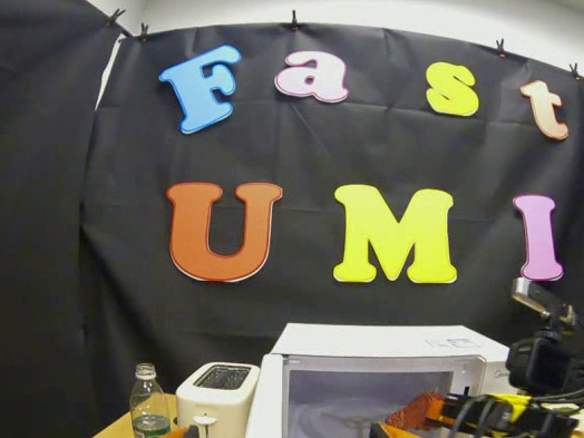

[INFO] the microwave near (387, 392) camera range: 502 mm.
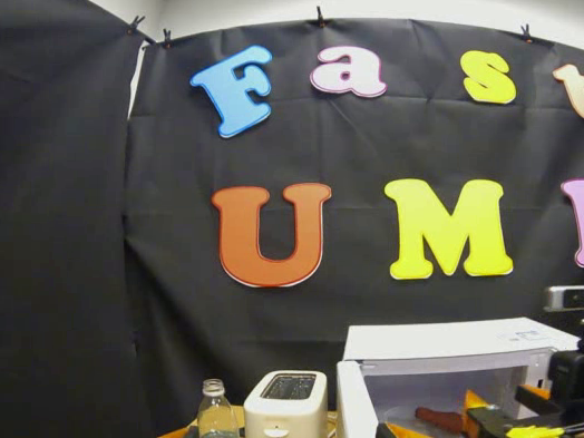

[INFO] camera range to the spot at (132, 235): 850 mm.
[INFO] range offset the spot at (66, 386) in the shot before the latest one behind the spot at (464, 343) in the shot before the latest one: 167 mm.
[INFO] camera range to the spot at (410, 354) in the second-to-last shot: 459 mm.
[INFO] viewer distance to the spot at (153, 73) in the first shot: 1001 mm.
